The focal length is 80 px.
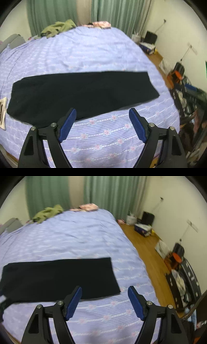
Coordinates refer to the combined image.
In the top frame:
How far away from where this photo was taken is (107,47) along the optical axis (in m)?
0.567

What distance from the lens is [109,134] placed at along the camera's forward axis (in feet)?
0.840

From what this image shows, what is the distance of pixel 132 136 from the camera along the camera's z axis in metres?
0.252

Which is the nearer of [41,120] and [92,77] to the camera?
[41,120]

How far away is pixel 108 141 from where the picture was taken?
0.785 feet

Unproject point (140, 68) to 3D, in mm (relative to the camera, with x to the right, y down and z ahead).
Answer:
(259, -128, 481)

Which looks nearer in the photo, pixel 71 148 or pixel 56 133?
pixel 56 133

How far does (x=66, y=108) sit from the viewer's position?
0.285 m

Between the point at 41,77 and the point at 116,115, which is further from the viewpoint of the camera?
the point at 41,77

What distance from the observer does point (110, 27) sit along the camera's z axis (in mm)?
969

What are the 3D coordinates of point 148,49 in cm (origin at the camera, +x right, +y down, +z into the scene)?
(113.3, -92.9, 153.7)

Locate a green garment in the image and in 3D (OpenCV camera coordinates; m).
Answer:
(58, 28), at (-0.621, -0.845, 0.749)

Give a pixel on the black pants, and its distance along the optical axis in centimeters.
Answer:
[82,93], 33.3 centimeters

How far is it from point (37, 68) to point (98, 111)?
1.591 feet

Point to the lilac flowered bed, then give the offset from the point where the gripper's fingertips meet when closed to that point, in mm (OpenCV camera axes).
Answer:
[90,54], offset (-78, -258, 363)

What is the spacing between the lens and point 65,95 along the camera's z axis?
31.5 centimetres

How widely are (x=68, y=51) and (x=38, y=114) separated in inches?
18.01

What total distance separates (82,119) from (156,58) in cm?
218.6

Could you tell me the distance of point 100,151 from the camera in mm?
216

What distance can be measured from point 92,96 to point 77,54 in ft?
1.084
